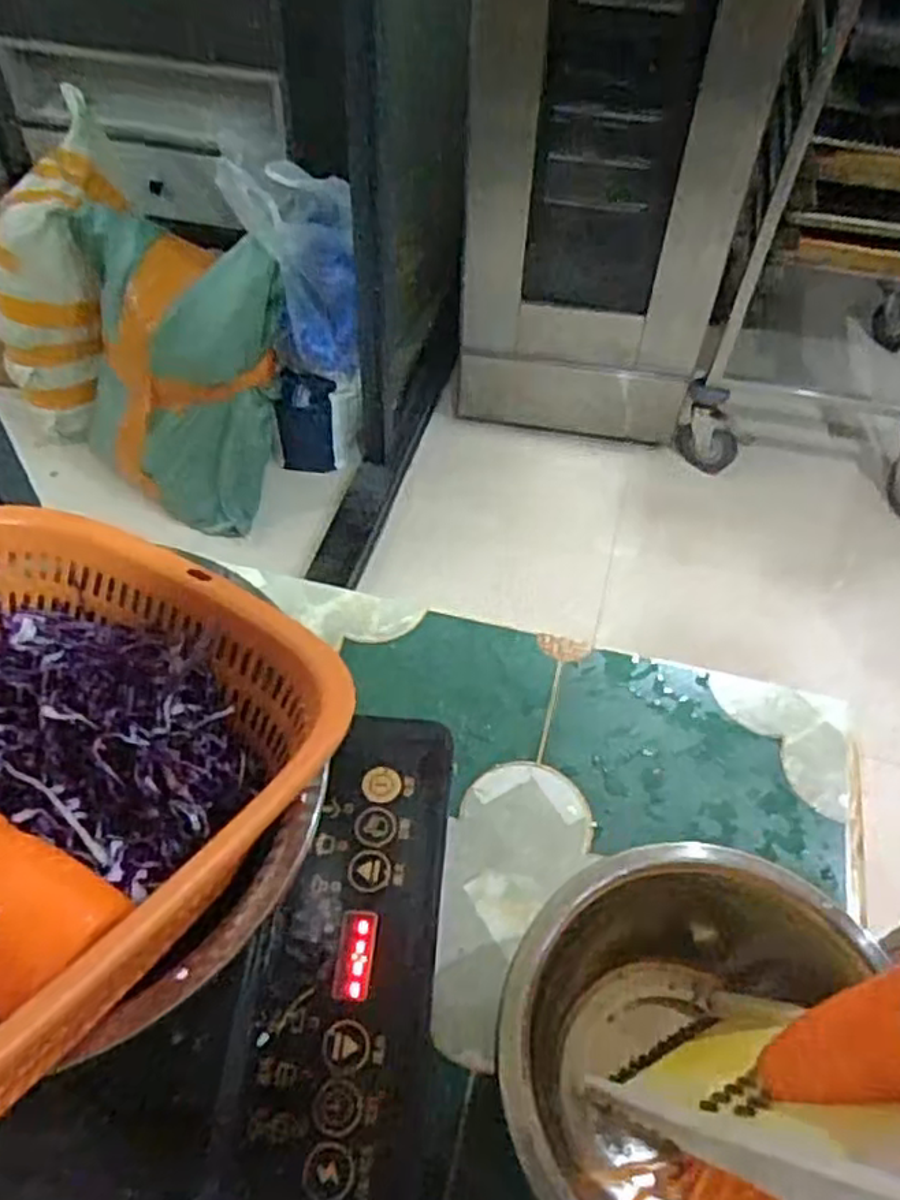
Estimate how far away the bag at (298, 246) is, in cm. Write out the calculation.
Edge pixels: (265, 161), (355, 377)
Real size ~ 42.6 cm
Apparent size = sqrt((355 - 265)**2 + (377 - 161)**2) = 234 px
Focal length ~ 850 px
Depth = focal length * real size / apparent size = 850 * 42.6 / 234 = 154.7 cm
